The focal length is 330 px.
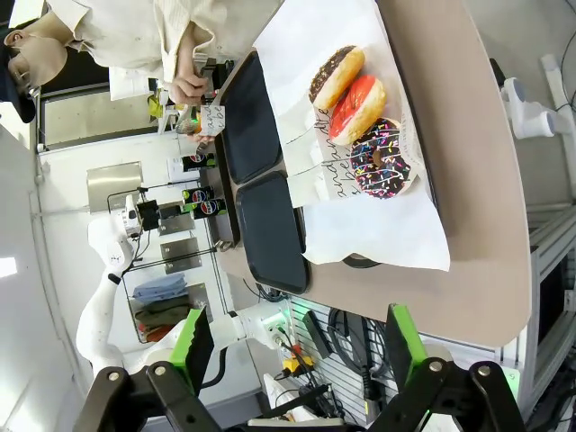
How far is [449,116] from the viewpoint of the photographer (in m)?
0.300

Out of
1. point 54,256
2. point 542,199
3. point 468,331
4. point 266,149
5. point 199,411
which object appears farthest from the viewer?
point 54,256

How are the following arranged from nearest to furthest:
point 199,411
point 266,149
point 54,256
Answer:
1. point 199,411
2. point 266,149
3. point 54,256

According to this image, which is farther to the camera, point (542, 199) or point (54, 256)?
point (54, 256)

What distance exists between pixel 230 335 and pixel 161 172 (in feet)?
10.009

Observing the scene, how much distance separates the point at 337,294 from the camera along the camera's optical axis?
561mm

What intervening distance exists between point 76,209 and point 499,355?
3966mm

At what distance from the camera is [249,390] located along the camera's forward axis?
423.3 cm

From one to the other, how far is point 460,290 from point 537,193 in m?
0.851

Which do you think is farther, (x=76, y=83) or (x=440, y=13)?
(x=76, y=83)

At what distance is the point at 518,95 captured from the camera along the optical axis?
664 millimetres

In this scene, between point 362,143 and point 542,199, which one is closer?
point 362,143

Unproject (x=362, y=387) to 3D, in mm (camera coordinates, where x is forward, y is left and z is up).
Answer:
(754, -190, -426)

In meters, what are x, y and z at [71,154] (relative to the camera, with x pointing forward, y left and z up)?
(3.166, 2.540, 0.796)

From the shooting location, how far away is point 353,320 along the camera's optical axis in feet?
2.546

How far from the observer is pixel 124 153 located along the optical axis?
11.315ft

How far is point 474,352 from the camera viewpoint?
36.1 centimetres

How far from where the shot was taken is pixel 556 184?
0.795 m

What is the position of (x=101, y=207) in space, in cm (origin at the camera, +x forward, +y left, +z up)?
(329.9, 213.9, 17.1)

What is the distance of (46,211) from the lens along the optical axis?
3041 millimetres

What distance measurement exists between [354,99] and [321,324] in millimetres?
757

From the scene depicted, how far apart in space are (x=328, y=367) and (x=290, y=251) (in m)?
0.491

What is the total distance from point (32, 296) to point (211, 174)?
2805 mm
